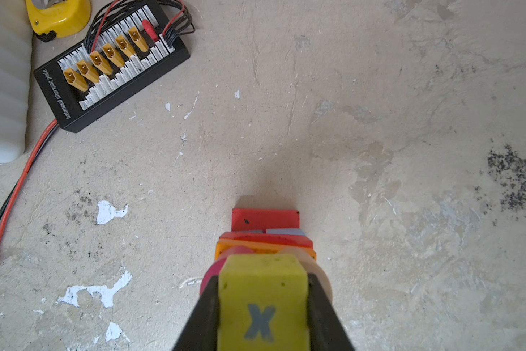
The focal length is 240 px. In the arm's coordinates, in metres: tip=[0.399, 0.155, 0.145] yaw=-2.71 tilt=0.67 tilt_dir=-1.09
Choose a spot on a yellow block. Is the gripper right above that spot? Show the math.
Yellow block: at (263, 339)
Spot straight below the gripper: (255, 290)
Gap right in the picture ≈ 0.003 m
Gap up in the picture ≈ -0.009 m
Picture right, in the arm's axes = (cos(yaw), sin(yaw)) = (cos(-2.71), sin(-2.71)) = (-0.908, -0.418)
Picture up, in the arm's axes = (-sin(yaw), cos(yaw)) = (0.418, -0.908)
Move = gap right * picture right + gap up * picture up = 0.003 * (-0.908, -0.418) + (-0.009) * (0.418, -0.908) = (-0.006, 0.007) m
New position = tip + move = (0.399, 0.155) + (-0.006, 0.007) = (0.393, 0.162) m
Distance to move = sqrt((-0.006)^2 + 0.007^2) = 0.009 m
Lined up (within 0.02 m)? 0.009 < 0.02, so yes
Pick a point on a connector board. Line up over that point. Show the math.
Connector board: at (77, 106)
Spot straight below the gripper: (255, 290)
Gap right in the picture ≈ -0.175 m
Gap up in the picture ≈ 0.118 m
Picture right, in the arm's axes = (cos(yaw), sin(yaw)) = (cos(-2.71), sin(-2.71)) = (-0.908, -0.418)
Picture up, in the arm's axes = (-sin(yaw), cos(yaw)) = (0.418, -0.908)
Move = gap right * picture right + gap up * picture up = -0.175 * (-0.908, -0.418) + 0.118 * (0.418, -0.908) = (0.208, -0.034) m
New position = tip + move = (0.399, 0.155) + (0.208, -0.034) = (0.607, 0.121) m
Distance to move = sqrt(0.208^2 + (-0.034)^2) = 0.211 m
Lined up to begin with (within 0.02 m)? 0.211 >= 0.02, so no
